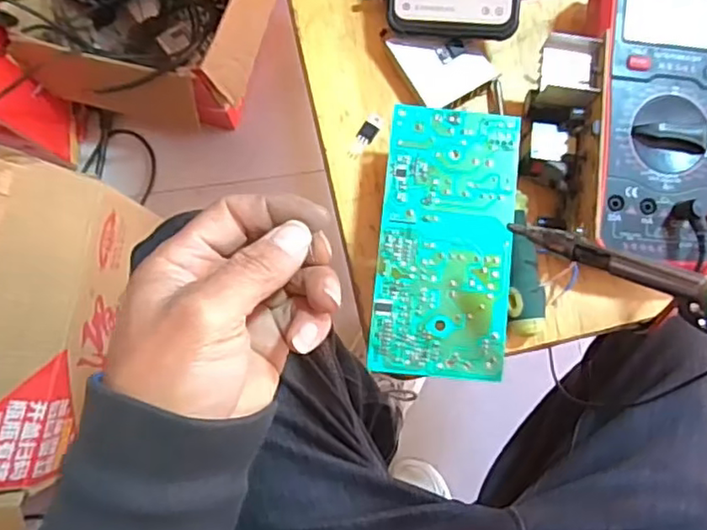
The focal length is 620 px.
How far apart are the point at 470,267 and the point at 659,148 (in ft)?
0.421

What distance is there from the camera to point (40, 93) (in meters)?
0.870

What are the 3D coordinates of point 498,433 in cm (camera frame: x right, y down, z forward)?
(20.3, 23.4, 84.0)

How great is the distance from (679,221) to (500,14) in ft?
0.518

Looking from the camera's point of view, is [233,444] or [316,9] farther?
[316,9]

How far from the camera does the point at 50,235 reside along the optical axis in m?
0.629

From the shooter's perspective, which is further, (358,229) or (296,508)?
(296,508)

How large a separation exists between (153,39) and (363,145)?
66.3 centimetres

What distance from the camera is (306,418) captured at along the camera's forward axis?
0.440 metres

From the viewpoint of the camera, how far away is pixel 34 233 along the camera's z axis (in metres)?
0.616

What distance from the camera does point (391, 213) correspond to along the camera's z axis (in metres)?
0.339

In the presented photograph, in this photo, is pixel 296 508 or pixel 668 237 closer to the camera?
pixel 668 237

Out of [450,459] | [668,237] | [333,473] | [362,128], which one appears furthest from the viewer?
[450,459]

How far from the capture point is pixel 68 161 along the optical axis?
945mm

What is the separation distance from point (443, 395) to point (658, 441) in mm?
378

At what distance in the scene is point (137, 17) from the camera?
93.9 cm

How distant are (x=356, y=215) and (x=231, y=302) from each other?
0.454 ft

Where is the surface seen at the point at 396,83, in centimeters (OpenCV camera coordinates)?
(2.8, -11.3, 38.9)

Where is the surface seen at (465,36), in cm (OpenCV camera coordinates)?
(6.9, -13.7, 36.9)

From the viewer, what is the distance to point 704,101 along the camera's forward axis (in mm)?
334

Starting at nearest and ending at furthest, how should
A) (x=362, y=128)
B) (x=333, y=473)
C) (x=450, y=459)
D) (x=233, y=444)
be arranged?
1. (x=233, y=444)
2. (x=362, y=128)
3. (x=333, y=473)
4. (x=450, y=459)

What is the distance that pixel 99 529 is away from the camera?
24.4cm

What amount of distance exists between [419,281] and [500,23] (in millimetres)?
161
